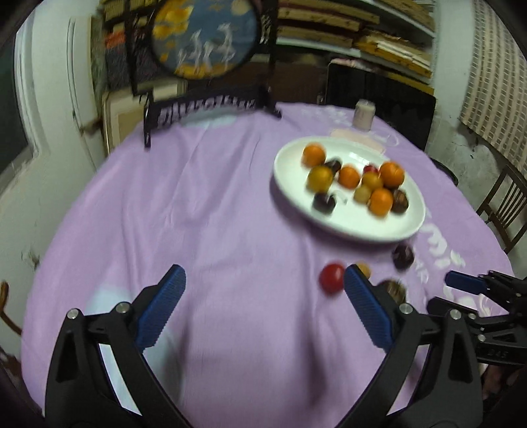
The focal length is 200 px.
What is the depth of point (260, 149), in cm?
39.1
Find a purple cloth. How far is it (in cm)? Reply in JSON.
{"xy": [253, 346], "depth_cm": 14.5}
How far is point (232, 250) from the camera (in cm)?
21.8
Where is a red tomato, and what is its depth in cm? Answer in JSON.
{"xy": [332, 275], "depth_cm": 17.9}
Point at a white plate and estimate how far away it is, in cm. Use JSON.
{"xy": [350, 219], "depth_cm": 25.7}
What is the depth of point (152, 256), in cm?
20.2
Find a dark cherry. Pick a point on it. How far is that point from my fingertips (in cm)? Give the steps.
Where the fingertips would meet: at (263, 261), depth ~ 13.1 cm
Dark cherry: at (324, 202), depth ~ 24.8 cm
Ahead = object depth - fingertip depth = 24.8 - 13.1 = 11.7 cm
Right of the fingertips ~ 7.8 cm
Down from the fingertips ~ -4.2 cm
Straight-line distance = sqrt(ahead**2 + right**2 + down**2) = sqrt(11.7**2 + 7.8**2 + (-4.2)**2) = 14.7 cm
